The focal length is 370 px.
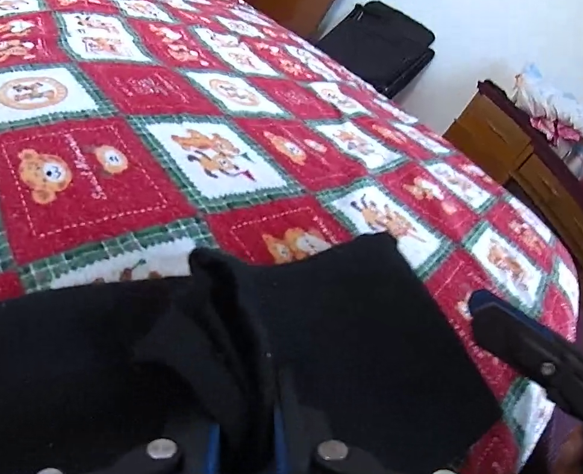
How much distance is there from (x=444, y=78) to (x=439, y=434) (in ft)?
7.274

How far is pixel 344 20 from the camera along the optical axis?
210.1cm

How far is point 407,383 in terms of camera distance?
0.151m

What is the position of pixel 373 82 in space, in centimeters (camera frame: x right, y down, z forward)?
(48.0, -88.3, 193.6)

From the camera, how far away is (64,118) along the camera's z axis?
19.0cm

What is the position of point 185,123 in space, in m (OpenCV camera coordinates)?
(-0.074, -0.083, 0.249)

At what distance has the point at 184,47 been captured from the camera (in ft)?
1.264

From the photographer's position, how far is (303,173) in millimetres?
276

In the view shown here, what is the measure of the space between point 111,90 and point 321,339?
22.9cm

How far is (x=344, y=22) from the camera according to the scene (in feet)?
6.876

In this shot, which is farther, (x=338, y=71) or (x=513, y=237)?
(x=338, y=71)

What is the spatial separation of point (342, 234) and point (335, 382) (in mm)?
120

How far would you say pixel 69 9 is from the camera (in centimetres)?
31.7

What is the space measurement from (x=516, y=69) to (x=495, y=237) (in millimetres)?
1914

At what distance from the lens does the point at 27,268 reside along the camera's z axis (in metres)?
0.119

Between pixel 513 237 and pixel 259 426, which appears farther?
pixel 513 237

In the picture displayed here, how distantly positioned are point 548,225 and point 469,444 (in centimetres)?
144.1

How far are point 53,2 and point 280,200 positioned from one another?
1.298 feet

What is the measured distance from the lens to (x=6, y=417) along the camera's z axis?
0.074 meters

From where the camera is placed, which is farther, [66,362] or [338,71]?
[338,71]

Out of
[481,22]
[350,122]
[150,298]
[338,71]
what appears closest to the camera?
[150,298]

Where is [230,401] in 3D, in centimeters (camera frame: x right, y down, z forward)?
(-1.6, 4.5, 9.3)

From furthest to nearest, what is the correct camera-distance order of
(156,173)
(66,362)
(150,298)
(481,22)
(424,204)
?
(481,22) → (424,204) → (156,173) → (150,298) → (66,362)
